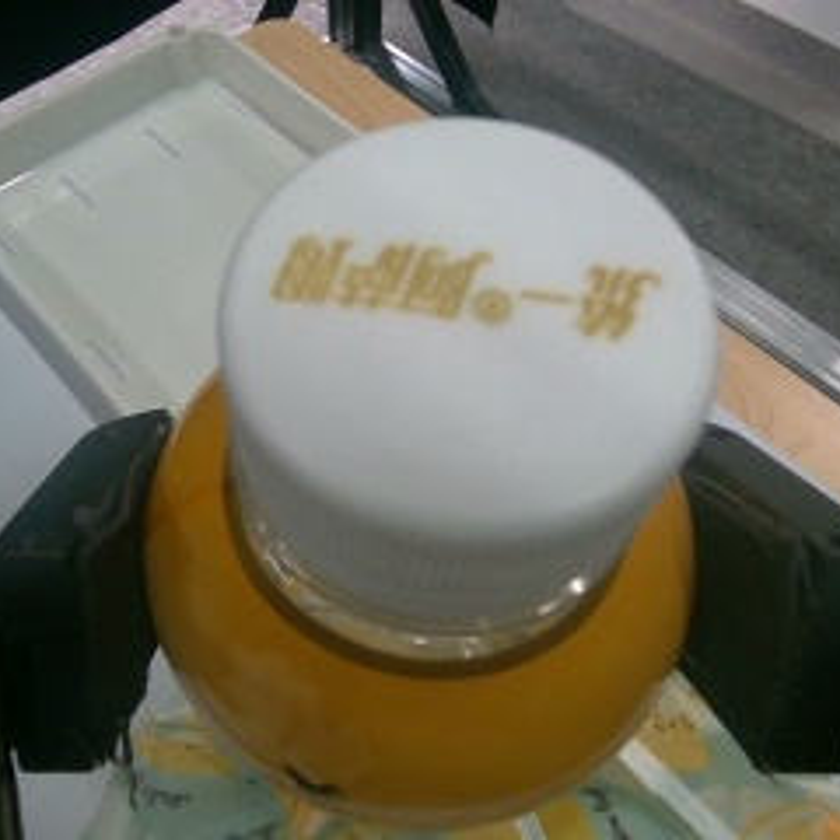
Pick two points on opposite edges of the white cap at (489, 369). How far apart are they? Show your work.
True span ≈ 3.3 cm
Edges: (230, 403), (716, 340)
Span in pixels = sqrt((716 - 230)^2 + (403 - 340)^2) = 490 px
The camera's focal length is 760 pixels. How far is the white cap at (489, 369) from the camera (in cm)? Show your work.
Distance from the camera = focal length * true span / span in pixels = 760 * 3.3 / 490 = 5.1 cm
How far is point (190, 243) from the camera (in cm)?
44.1
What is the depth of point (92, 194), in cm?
46.0
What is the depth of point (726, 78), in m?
1.458
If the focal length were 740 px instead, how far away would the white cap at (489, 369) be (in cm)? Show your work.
Distance from the camera = focal length * true span / span in pixels = 740 * 3.3 / 490 = 5.0 cm
